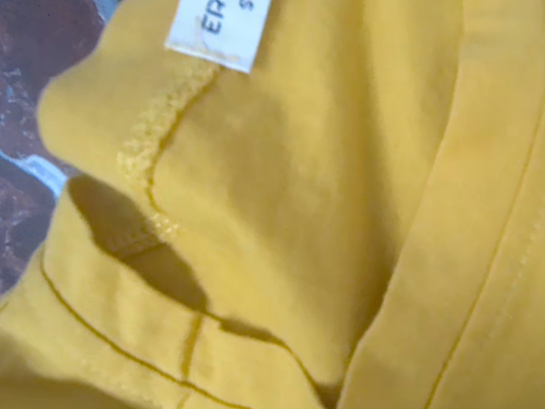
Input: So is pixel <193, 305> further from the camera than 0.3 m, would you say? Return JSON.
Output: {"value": false}
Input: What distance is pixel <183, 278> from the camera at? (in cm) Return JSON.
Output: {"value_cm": 11.6}
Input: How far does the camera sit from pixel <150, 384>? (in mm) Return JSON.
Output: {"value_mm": 114}
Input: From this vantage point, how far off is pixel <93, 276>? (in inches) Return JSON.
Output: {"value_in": 4.7}
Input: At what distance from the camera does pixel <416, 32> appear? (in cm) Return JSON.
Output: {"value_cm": 9.9}
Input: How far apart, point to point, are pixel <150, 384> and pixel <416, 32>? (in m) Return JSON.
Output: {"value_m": 0.092}
